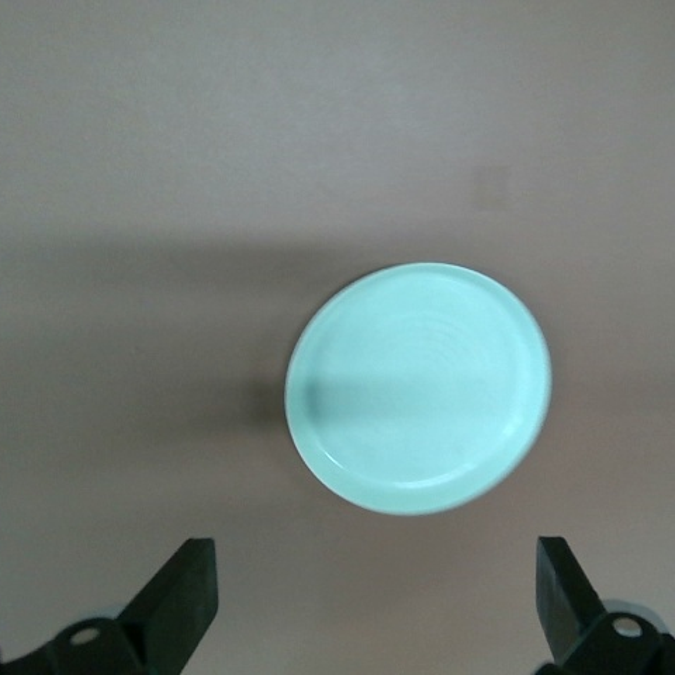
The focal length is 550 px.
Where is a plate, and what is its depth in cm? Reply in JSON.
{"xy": [416, 386], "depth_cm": 39.0}
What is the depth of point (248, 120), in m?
0.316
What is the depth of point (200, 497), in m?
0.383
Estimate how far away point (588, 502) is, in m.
0.458
